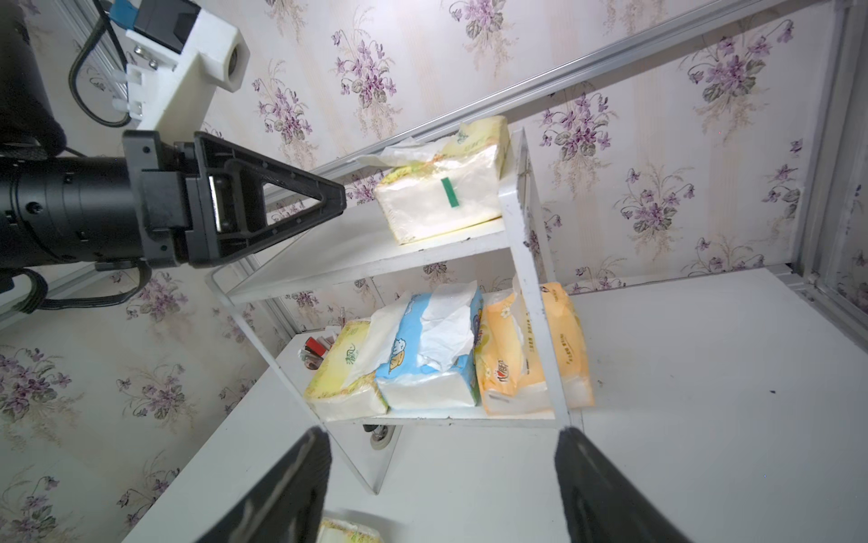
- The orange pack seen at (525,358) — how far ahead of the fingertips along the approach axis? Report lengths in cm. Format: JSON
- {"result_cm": 15.0}
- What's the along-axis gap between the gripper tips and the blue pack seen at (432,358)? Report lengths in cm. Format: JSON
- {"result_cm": 17.0}
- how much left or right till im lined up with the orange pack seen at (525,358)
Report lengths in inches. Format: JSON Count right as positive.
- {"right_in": 3.1}
